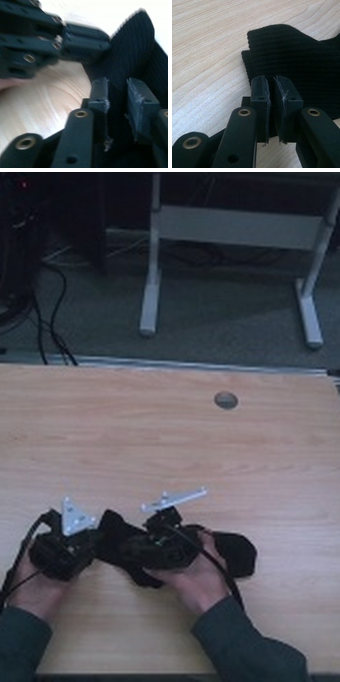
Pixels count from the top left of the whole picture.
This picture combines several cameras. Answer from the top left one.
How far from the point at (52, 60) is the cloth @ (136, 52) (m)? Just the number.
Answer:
0.061
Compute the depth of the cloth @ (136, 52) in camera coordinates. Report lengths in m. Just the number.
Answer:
0.101
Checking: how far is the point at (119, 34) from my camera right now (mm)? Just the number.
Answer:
113
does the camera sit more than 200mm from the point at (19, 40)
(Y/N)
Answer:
N
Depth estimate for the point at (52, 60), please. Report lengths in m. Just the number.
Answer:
0.115
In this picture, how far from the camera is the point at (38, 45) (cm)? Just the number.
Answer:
10.8
